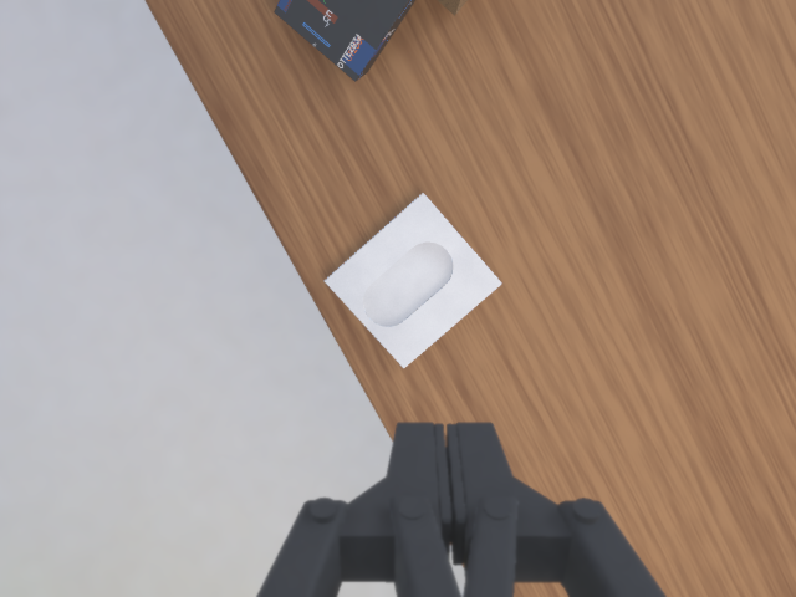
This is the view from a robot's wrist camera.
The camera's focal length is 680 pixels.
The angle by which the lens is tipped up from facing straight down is 8 degrees.
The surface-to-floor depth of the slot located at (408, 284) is 0.4 cm.
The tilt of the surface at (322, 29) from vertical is 57 degrees.
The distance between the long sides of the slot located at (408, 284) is 3.2 cm.
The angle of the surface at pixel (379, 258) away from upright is 90 degrees.
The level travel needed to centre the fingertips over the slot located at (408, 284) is 0.3 cm.
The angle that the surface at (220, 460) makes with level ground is 0 degrees.
